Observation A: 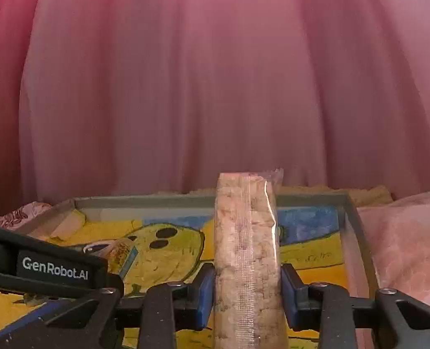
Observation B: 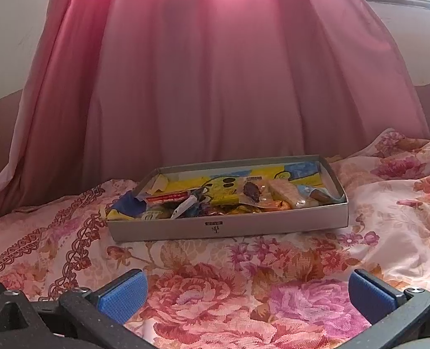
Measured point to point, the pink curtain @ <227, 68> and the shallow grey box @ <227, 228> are 0.490 m apart.
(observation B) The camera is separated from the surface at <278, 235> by 0.416 m.
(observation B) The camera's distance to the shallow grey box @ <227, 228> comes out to 0.421 m.
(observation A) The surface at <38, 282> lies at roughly 0.107 m from the camera.
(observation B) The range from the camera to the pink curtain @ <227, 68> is 0.767 m.
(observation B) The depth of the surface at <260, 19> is 0.710 m.
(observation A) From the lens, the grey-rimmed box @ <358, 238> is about 0.224 m away.
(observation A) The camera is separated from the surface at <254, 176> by 0.176 m.
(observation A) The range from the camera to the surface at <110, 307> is 0.079 m.
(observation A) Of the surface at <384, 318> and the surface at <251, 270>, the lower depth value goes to the surface at <384, 318>.
